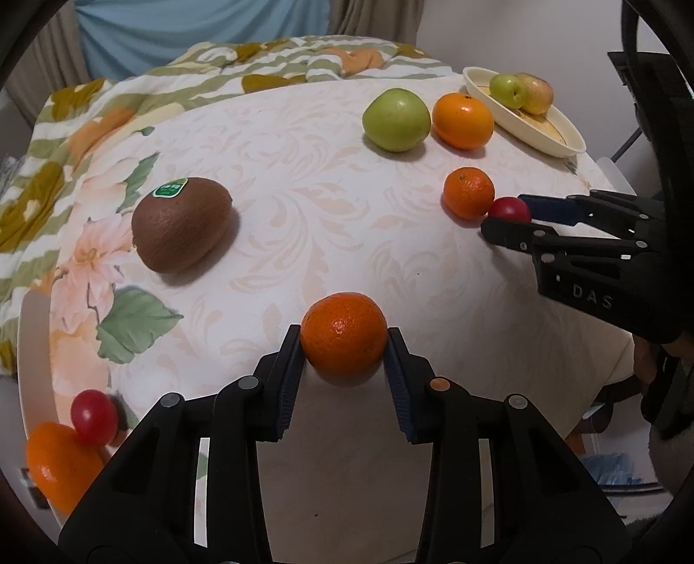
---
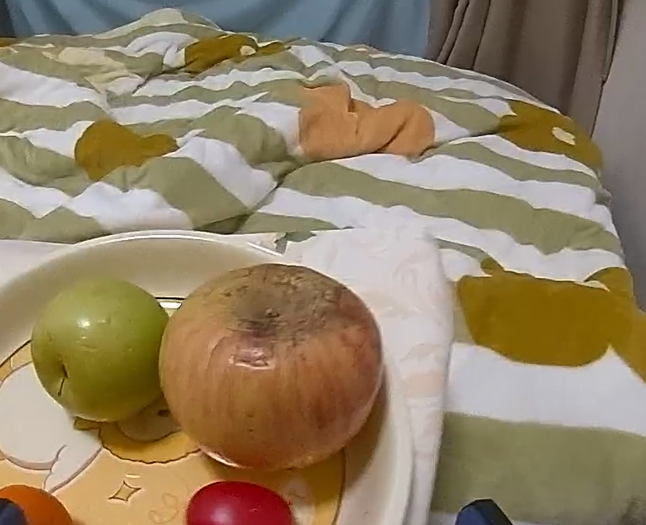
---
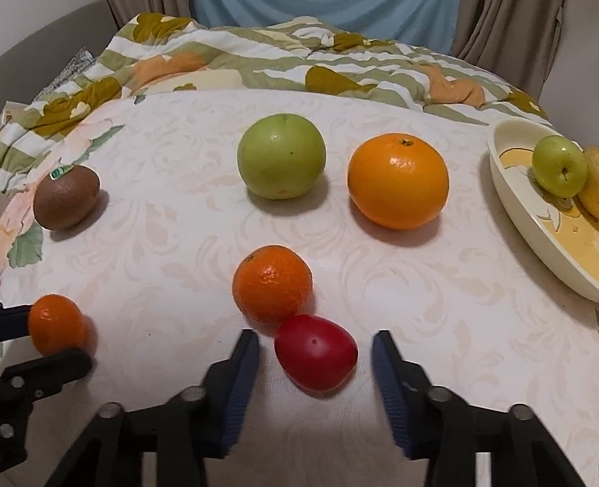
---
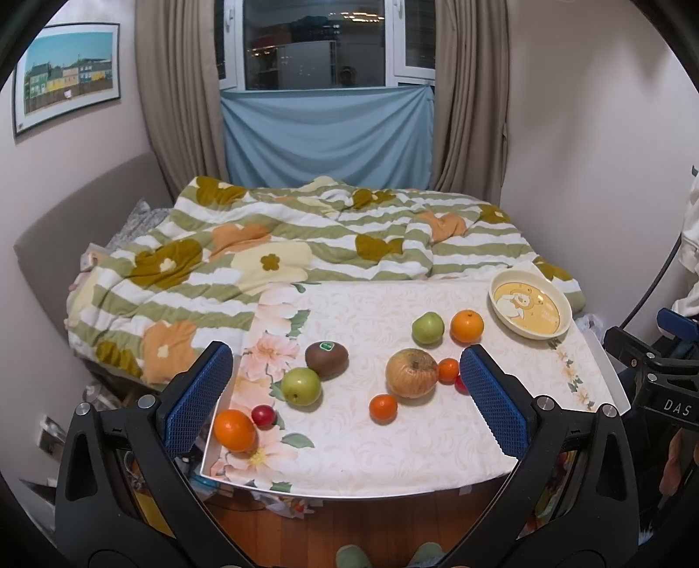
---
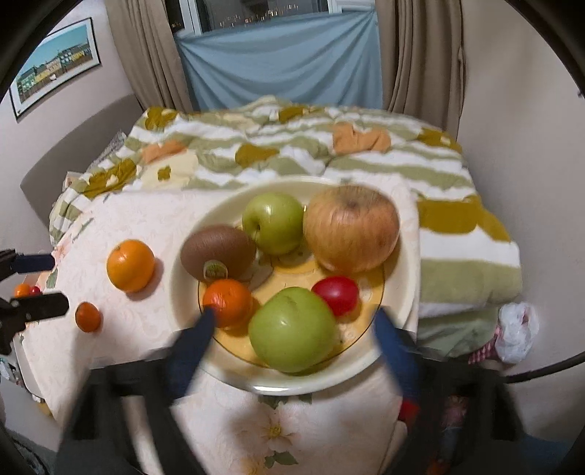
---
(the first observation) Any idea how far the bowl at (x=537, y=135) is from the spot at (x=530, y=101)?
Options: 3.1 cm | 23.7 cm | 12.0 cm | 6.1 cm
12.0 cm
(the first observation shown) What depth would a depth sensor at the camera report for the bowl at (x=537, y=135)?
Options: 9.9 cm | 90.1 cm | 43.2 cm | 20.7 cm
20.7 cm
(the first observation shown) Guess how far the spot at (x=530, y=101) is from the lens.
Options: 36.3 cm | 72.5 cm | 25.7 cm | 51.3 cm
25.7 cm
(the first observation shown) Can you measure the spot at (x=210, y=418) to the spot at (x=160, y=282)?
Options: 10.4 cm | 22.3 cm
10.4 cm
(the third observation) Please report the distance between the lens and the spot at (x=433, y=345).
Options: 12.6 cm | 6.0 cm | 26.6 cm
12.6 cm
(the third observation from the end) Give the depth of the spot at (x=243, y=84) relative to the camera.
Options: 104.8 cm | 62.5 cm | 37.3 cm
62.5 cm
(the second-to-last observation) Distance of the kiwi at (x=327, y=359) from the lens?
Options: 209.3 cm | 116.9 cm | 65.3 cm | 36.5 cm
36.5 cm
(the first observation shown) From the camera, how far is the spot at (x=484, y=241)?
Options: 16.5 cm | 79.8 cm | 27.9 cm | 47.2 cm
16.5 cm
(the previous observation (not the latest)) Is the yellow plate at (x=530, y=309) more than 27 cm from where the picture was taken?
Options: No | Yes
Yes
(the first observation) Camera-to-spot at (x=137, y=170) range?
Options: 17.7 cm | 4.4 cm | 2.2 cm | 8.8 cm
17.7 cm
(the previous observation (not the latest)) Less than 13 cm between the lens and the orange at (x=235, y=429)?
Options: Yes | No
No
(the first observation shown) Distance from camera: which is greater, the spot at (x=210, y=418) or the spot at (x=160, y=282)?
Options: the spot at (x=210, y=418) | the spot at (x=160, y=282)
the spot at (x=160, y=282)
